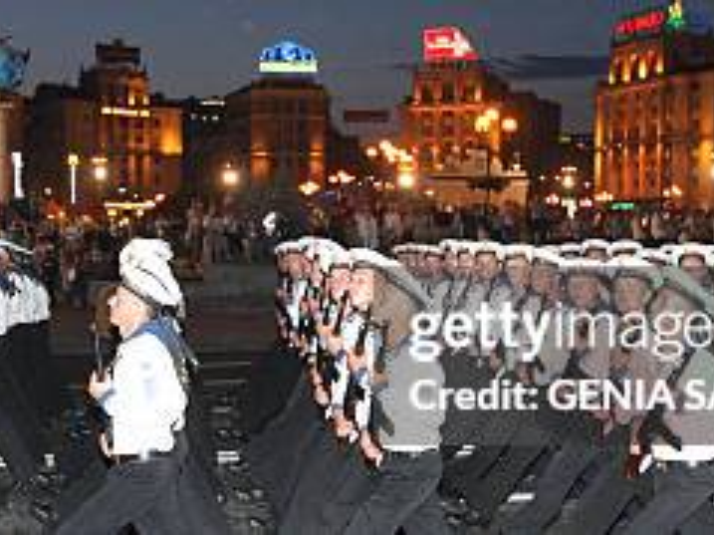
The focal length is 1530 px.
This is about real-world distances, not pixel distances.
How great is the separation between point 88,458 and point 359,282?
4076 mm

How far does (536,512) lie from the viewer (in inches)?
370

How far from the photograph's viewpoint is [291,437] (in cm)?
1092

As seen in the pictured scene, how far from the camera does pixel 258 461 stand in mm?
11646

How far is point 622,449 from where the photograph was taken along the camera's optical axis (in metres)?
9.05

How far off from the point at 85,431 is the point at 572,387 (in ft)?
17.4

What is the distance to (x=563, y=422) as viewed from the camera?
9540 millimetres

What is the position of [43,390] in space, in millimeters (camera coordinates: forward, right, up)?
(14205, -2938, -1151)

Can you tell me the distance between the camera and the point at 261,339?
23.4m

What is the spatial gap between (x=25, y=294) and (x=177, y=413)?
23.3 ft

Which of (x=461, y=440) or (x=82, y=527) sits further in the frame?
(x=461, y=440)

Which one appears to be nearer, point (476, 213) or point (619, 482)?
point (619, 482)

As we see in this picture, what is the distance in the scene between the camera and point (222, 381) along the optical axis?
58.9 ft

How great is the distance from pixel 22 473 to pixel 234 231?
2948cm

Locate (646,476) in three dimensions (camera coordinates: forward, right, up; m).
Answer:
(8.78, 1.61, -1.17)

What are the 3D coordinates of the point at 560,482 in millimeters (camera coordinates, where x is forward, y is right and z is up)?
(9315, 1204, -1283)

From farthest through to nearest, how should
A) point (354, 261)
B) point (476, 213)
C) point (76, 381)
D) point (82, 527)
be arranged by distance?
point (476, 213) > point (76, 381) > point (354, 261) > point (82, 527)

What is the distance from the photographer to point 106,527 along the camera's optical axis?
23.0 feet

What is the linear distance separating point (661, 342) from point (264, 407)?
569 centimetres

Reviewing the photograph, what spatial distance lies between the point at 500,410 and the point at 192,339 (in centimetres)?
1421

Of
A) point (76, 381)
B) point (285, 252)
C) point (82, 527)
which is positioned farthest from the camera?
point (76, 381)

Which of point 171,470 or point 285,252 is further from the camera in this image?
point 285,252

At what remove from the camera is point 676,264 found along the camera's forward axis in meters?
11.9
